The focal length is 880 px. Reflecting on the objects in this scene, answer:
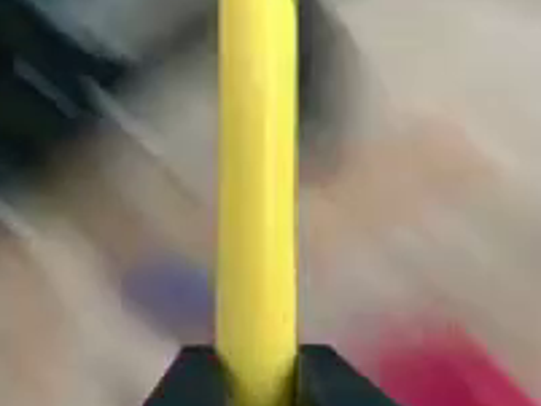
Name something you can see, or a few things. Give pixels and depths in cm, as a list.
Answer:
- yellow stick (257, 73): 10.2 cm

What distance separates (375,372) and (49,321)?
21.8cm

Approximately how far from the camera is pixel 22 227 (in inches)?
23.56

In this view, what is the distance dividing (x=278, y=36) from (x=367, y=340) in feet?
1.022

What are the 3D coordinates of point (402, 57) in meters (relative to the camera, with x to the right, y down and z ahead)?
(0.079, -0.089, 0.552)

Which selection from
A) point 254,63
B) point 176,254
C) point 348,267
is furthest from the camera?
point 176,254

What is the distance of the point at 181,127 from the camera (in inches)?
23.70

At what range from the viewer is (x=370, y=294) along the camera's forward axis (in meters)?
0.420

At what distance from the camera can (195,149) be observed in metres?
0.576

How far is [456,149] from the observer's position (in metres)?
0.470

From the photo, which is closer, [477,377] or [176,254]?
[477,377]

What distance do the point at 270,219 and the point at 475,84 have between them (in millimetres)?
424

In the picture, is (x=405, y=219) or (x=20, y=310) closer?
(x=405, y=219)

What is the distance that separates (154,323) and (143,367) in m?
0.028

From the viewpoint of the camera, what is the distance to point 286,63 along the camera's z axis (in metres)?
0.104

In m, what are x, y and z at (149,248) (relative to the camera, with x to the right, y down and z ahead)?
(-0.074, 0.028, 0.519)

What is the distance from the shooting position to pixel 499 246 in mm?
409

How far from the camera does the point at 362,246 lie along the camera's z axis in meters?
0.446
